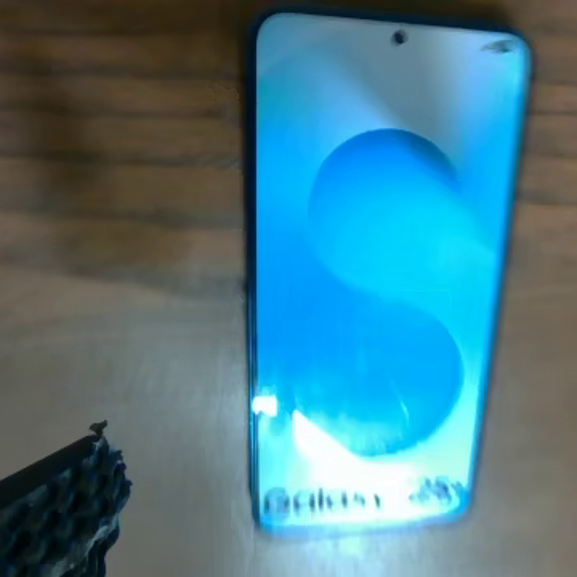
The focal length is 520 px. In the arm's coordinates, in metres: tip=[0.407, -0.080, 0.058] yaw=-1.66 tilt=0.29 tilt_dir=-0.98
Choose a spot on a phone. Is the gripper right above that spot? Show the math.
Phone: pixel (385, 114)
Where the gripper would land: (313, 352)
Error right in the image ≈ 0.019 m
Error up in the image ≈ 0.066 m
Image right, in the arm's axes = (cos(yaw), sin(yaw)) = (cos(-1.66), sin(-1.66)) = (-0.089, -0.996)
Image up, in the arm's axes = (-sin(yaw), cos(yaw)) = (0.996, -0.089)
Move = error right × image right + error up × image up = 0.019 × (-0.089, -0.996) + 0.066 × (0.996, -0.089) = (0.064, -0.025) m
New position = tip + move = (0.407, -0.080) + (0.064, -0.025) = (0.471, -0.105) m
Distance to move = √(0.064² + (-0.025)²) = 0.069 m
Lined up (within 0.02 m)? 0.069 ≥ 0.02, so no
